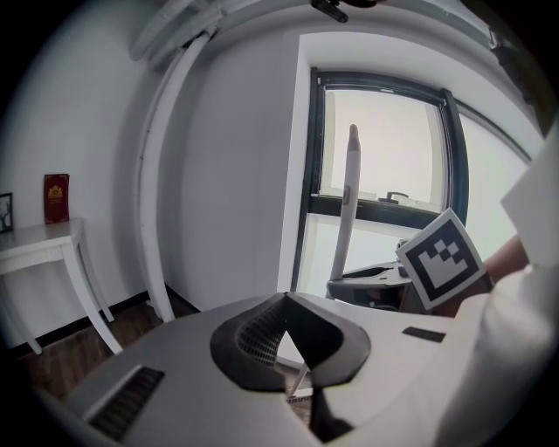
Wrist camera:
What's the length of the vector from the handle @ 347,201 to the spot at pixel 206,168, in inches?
My estimate is 25.6 inches.
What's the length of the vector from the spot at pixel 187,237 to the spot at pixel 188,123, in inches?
My estimate is 28.6 inches.
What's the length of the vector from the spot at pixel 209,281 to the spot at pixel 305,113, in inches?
My estimate is 40.3 inches.
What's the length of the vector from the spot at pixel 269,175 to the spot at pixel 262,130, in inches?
My estimate is 7.4 inches.
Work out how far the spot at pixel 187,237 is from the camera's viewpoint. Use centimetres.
About 69.3 centimetres from the camera.
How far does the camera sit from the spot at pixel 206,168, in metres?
I'd estimate 0.569 metres.
